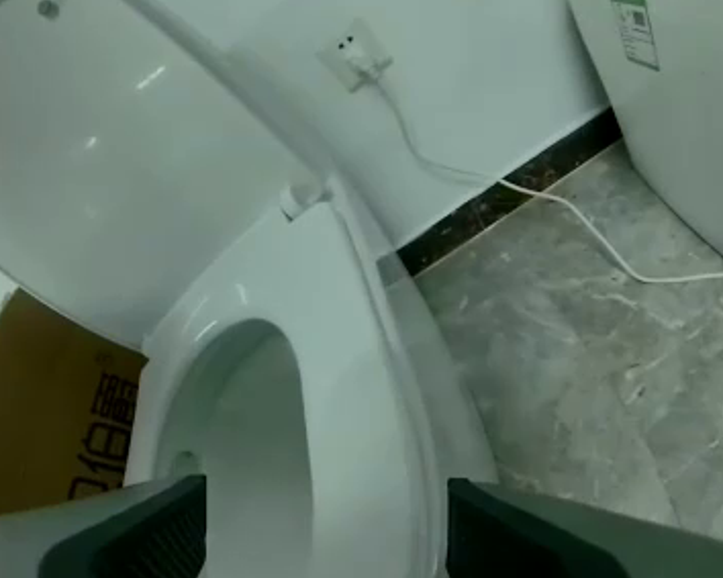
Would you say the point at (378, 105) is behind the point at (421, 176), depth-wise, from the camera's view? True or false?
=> False
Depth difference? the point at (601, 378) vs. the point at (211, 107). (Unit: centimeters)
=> 16.9 centimetres
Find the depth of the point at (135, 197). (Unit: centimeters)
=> 25.5 centimetres
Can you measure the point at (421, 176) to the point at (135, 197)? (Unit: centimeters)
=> 47.3 centimetres
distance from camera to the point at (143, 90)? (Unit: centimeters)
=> 20.4 centimetres
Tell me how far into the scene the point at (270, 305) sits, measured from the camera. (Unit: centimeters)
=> 23.7 centimetres
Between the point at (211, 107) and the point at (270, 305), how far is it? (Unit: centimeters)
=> 17.7 centimetres
